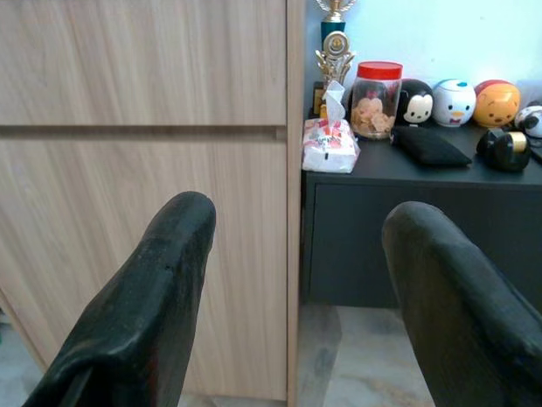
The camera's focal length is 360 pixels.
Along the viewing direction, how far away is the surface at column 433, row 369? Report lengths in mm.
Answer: About 77 mm.
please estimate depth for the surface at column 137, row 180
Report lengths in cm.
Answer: About 52 cm.
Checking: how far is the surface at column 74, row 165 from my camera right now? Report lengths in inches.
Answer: About 20 in.
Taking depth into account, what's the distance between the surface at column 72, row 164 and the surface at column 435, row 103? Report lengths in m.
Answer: About 0.84 m.
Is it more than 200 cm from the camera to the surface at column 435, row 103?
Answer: Nope.
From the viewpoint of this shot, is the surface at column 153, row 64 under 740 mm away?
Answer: Yep.
